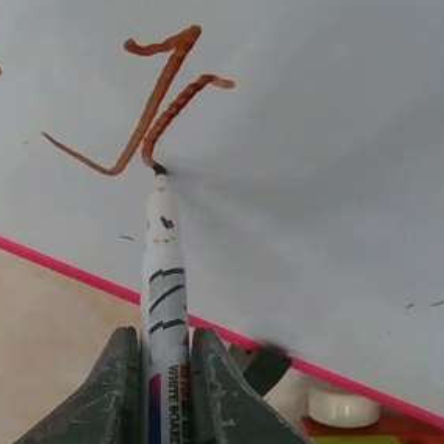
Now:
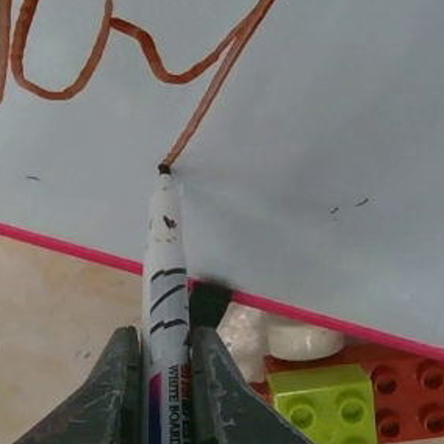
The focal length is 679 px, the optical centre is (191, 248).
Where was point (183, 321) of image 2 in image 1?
on the gripper
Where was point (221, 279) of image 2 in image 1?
[281, 345]
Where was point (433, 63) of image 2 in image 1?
out of view
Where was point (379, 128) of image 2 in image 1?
out of view
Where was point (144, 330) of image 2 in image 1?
on the gripper
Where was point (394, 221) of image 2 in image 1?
out of view
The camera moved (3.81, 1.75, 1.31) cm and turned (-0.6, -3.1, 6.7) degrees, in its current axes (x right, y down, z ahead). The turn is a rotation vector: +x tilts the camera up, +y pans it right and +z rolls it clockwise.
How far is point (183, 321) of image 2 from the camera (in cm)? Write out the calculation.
Match in image 1: it moves with the camera, so can't triangulate
Estimated depth ≈ 14.1 cm
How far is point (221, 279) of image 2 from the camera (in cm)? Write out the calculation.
Match in image 1: (281, 345)
Lens distortion: small
With the camera's turn undone = (281, 345) rotated by (0.6, 3.1, -6.7) degrees = (329, 325)
Parallax in x = 329 − 221 = 108 px
Pixels from centre = 329 − 191 = 138 px
Depth = (focal length × move right − pixels from centre × move ahead) ÷ parallax = (679 × 3.81 − 138 × 1.31) ÷ 108 = (2586.99 − 180.78) ÷ 108 = 2406.21 ÷ 108 = 22.3 cm
